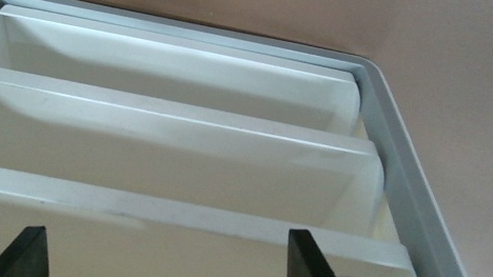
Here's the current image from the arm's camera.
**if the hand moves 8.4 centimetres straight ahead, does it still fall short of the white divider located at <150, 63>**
yes

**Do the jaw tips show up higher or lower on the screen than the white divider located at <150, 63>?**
Lower

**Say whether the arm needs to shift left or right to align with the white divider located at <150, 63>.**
Left!

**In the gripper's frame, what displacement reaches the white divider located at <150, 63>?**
Left by 2.1 centimetres, up by 7.5 centimetres, forward by 13.3 centimetres

